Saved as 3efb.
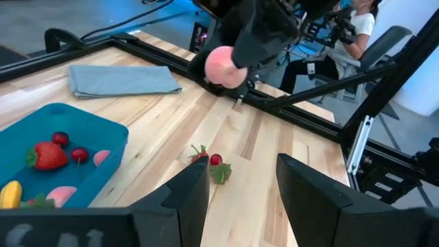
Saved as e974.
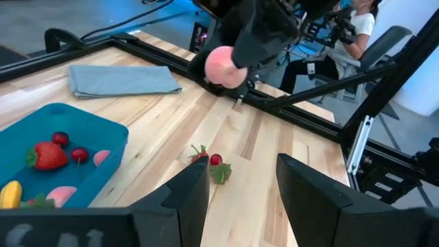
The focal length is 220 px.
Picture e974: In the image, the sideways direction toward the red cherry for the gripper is left.
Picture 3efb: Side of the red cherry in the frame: left.
